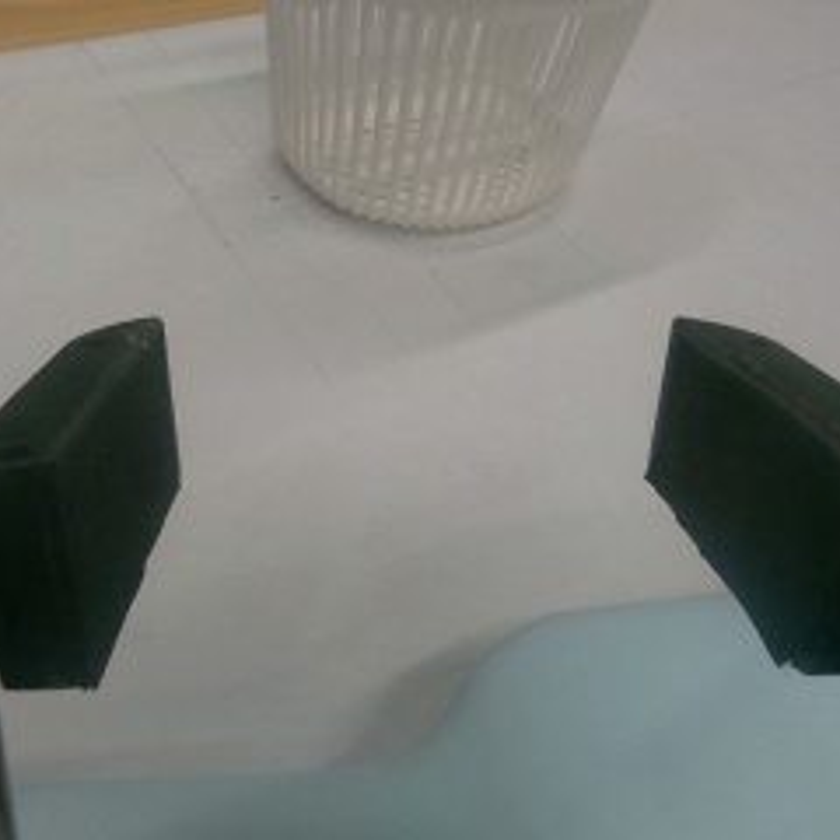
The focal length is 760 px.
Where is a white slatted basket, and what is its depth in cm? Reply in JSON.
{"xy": [435, 96], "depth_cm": 23.7}
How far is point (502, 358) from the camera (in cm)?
25.1
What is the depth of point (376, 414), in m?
0.229
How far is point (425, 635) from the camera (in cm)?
18.9
